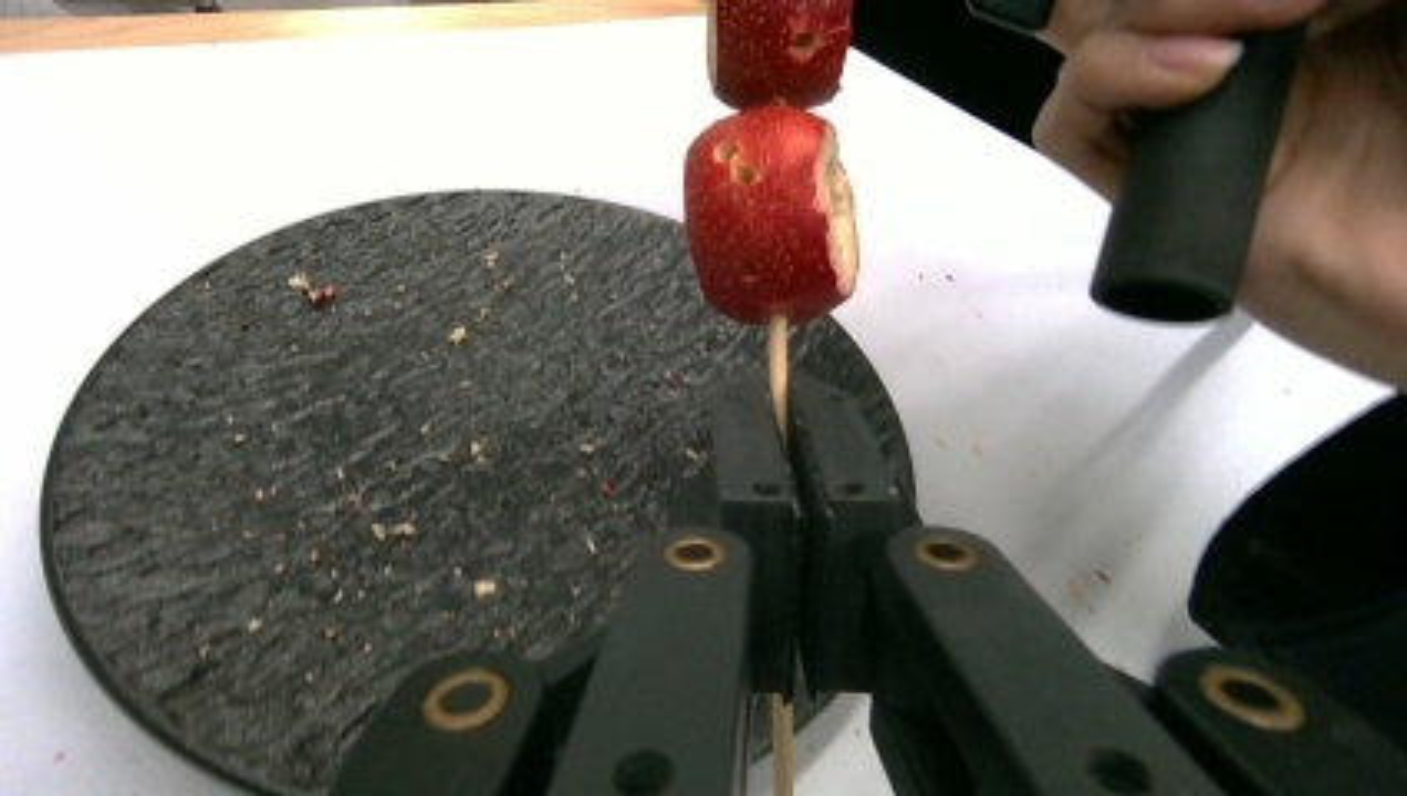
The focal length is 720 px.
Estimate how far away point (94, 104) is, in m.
0.289
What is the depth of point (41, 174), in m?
0.252
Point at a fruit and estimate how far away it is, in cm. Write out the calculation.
Pixel: (768, 207)
Edges: (756, 107), (780, 315)
Size in the image = √((780 − 756)² + (315 − 107)²) = 209 px
Actual size ≈ 2.6 cm
Depth = focal length × actual size ÷ size in the image = 720 × 2.6 ÷ 209 = 9.0 cm
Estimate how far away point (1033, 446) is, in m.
0.254
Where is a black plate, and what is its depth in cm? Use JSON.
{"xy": [360, 485], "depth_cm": 17.8}
